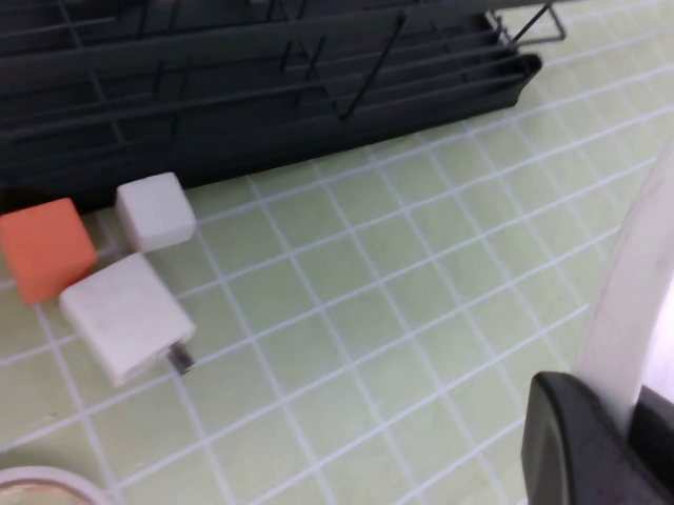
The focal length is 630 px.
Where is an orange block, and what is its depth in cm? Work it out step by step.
Position in the image: (44, 248)
Edges: (29, 207), (65, 287)
Size in the image = √((65 − 29)² + (287 − 207)²) = 88 px
Actual size ≈ 4.3 cm
Depth = focal length × actual size ÷ size in the image = 630 × 4.3 ÷ 88 = 30.8 cm
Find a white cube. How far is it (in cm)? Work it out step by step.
Position in the image: (155, 210)
Edges: (143, 179), (166, 246)
Size in the image = √((166 − 143)² + (246 − 179)²) = 71 px
Actual size ≈ 4.0 cm
Depth = focal length × actual size ÷ size in the image = 630 × 4.0 ÷ 71 = 35.5 cm
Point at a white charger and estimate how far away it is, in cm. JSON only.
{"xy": [126, 315], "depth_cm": 32.0}
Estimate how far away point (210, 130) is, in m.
0.400
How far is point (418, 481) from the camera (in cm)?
36.4
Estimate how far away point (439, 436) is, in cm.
38.1
